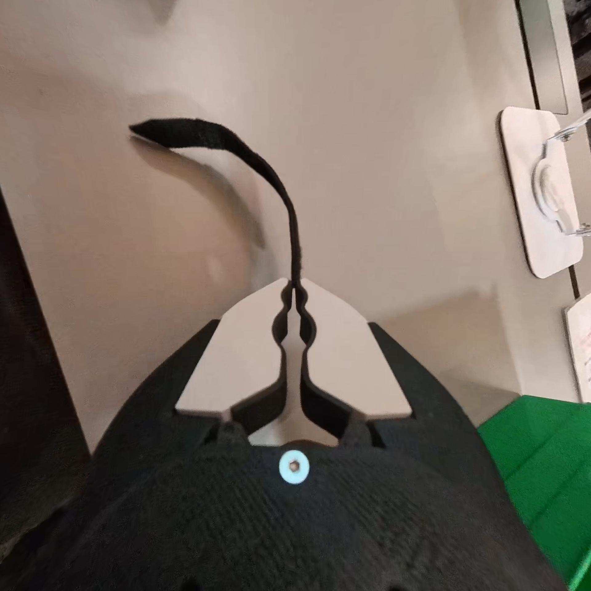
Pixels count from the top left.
- the thin black strap near (287, 204) vs the beige table near (400, 160) nearer: the thin black strap
- the point at (31, 367) depth: 12 centimetres
- distance from camera to the point at (82, 407): 13 centimetres
- sensor-to-point at (555, 474) distance: 18 centimetres
